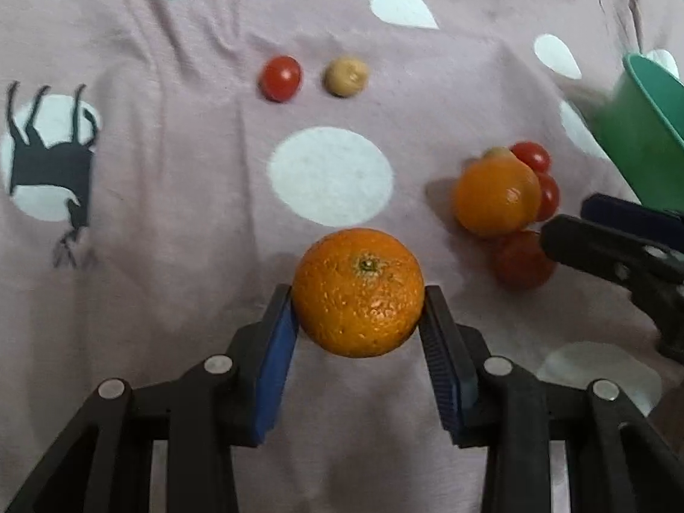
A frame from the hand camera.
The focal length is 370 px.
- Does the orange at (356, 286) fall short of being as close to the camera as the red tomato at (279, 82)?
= no
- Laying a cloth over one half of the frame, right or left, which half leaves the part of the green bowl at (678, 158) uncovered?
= left
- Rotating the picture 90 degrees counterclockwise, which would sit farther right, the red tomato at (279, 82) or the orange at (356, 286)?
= the orange
